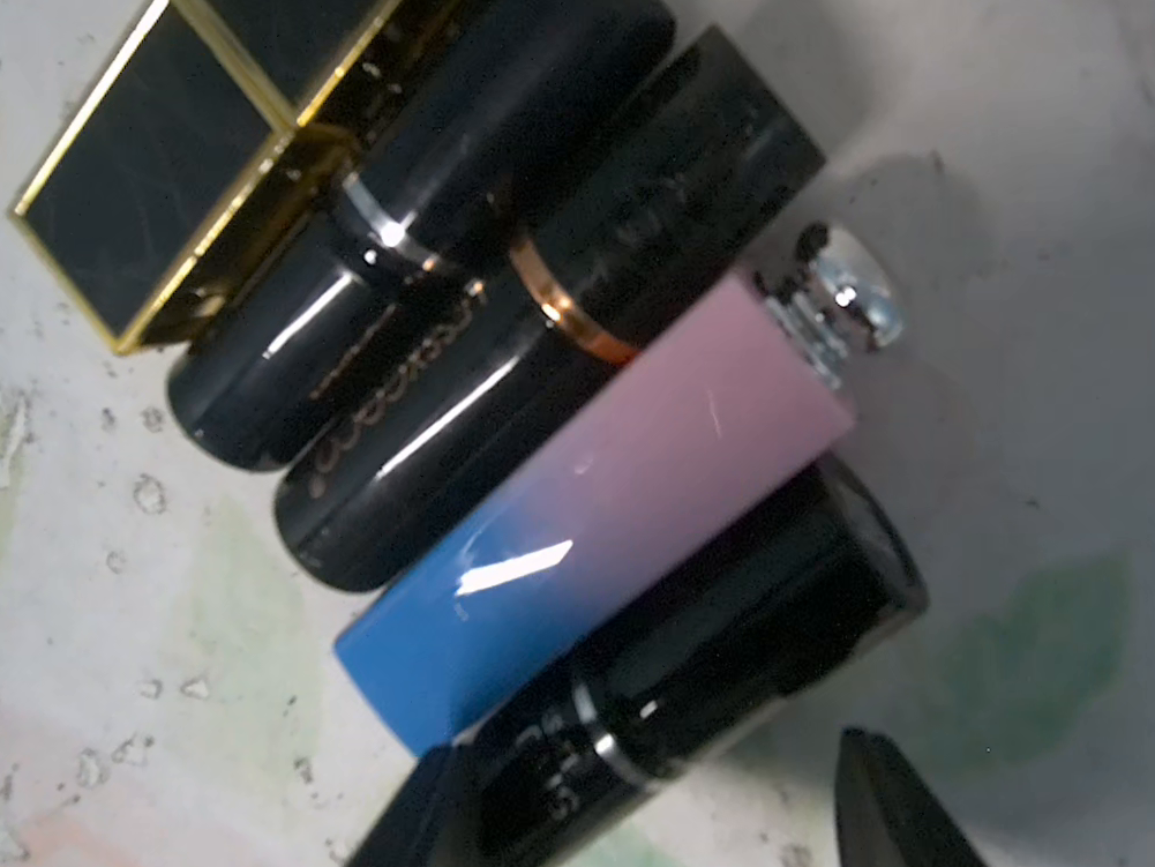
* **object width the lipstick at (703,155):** 2 cm
